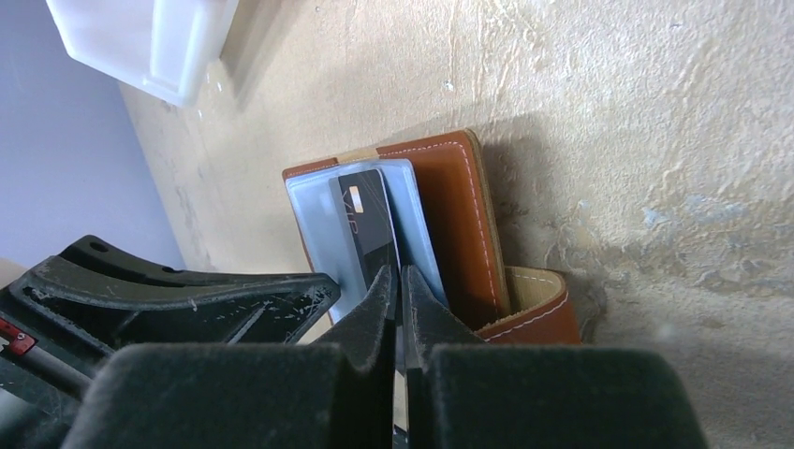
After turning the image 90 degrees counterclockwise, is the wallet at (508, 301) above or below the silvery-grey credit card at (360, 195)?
above
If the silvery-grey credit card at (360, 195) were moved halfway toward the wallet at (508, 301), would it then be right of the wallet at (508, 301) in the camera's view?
no
